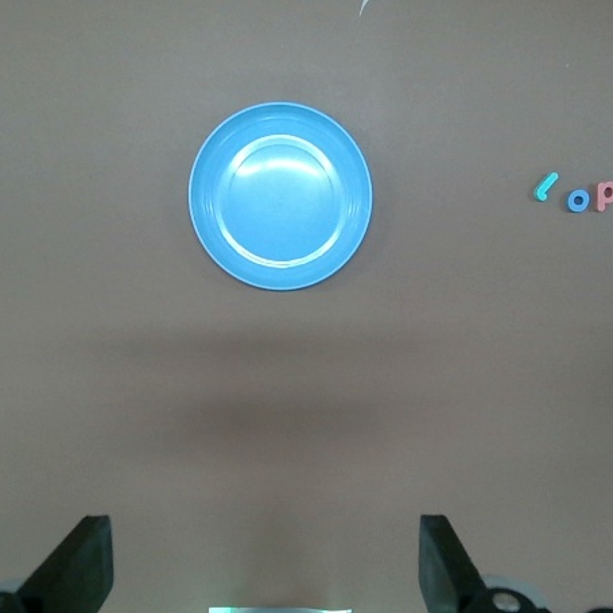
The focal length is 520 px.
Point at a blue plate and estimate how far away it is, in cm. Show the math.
Location: (279, 182)
Edges: (280, 103), (280, 288)
Size in the image = 288 - 103 = 185 px
True size ≈ 19.7 cm
Depth = focal length · true size / size in the image = 520 · 19.7 / 185 = 55.4 cm
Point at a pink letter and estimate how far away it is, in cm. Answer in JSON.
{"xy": [606, 189], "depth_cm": 59.6}
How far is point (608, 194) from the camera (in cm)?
60.1
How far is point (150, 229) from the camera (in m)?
0.587
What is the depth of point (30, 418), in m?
0.630
